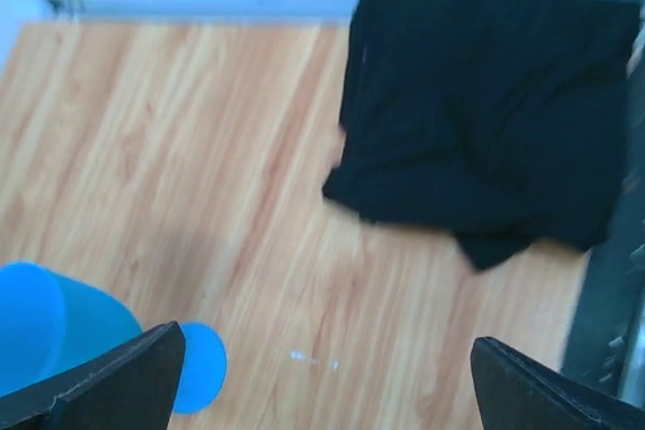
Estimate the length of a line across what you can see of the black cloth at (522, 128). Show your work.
Actual size ≈ 21.1 cm
Edges: (342, 98), (626, 146)
Apparent size = √((626 - 342)² + (146 - 98)²) = 288 px
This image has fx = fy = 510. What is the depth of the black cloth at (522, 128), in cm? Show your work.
Distance = focal length × actual size / apparent size = 510 × 21.1 / 288 = 37.4 cm
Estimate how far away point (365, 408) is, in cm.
35.9
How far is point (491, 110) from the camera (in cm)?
34.2
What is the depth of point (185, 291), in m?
0.443
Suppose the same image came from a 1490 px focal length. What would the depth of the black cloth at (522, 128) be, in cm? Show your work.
Distance = focal length × actual size / apparent size = 1490 × 21.1 / 288 = 109.2 cm
